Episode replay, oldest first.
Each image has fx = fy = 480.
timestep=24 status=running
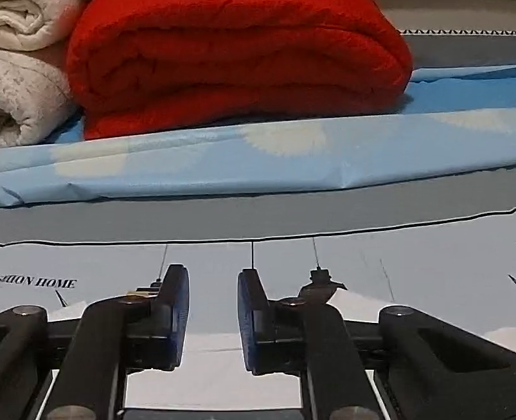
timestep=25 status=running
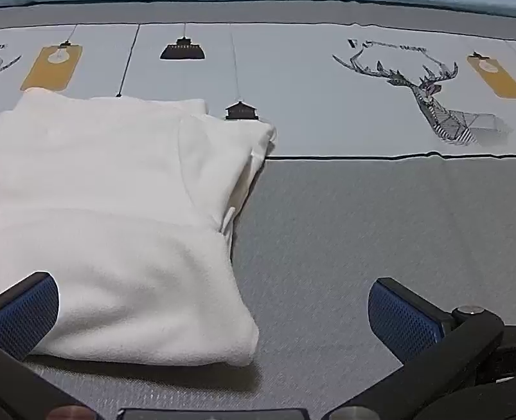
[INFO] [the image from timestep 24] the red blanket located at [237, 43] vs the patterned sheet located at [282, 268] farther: the red blanket
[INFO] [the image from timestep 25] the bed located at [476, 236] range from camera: 0.392 metres
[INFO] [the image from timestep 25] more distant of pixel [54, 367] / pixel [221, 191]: pixel [221, 191]
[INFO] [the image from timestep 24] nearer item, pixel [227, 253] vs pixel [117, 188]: pixel [227, 253]
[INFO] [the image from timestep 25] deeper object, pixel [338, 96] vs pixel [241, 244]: pixel [338, 96]
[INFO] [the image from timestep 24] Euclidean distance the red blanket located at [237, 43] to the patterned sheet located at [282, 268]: 0.369 metres
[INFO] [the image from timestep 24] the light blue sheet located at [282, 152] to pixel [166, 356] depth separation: 0.575 metres
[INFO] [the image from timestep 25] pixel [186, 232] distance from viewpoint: 0.294 metres
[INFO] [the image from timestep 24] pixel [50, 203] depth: 0.625 metres
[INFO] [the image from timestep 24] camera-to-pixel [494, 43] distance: 1.089 metres
